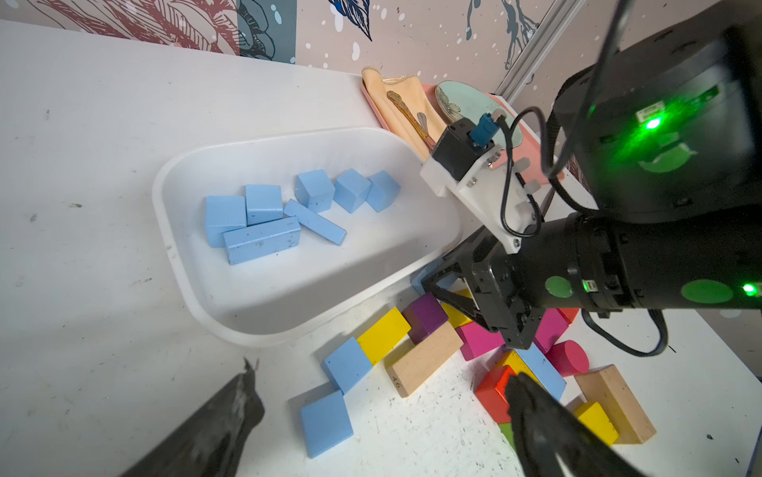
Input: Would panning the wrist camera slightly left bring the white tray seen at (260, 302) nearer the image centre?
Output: yes
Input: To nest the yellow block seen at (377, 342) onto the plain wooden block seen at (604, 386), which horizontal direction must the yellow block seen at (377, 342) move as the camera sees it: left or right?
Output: right
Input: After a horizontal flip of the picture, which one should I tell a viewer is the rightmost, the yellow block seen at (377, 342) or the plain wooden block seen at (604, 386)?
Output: the yellow block
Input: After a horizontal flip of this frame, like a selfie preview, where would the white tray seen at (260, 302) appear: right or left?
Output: right
